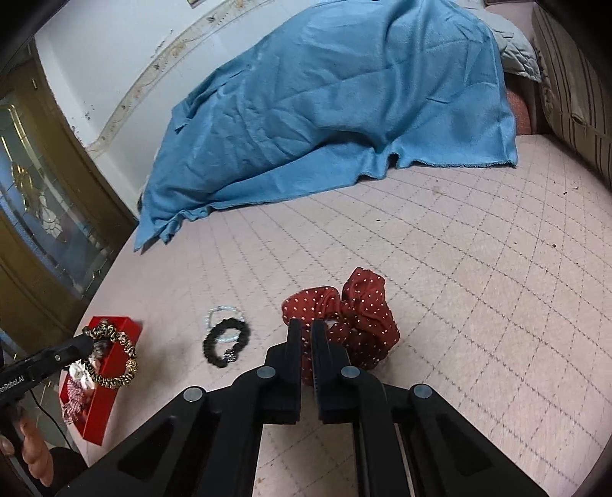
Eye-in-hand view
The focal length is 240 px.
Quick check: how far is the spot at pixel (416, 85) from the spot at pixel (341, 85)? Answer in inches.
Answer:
5.0 in
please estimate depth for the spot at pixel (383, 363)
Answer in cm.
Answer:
16.1 cm
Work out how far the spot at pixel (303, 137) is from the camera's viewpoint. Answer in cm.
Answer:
37.8 cm
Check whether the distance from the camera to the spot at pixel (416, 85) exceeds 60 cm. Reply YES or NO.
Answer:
NO
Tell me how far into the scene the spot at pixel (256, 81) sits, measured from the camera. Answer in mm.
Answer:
336 mm
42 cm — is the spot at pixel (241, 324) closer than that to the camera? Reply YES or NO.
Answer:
YES
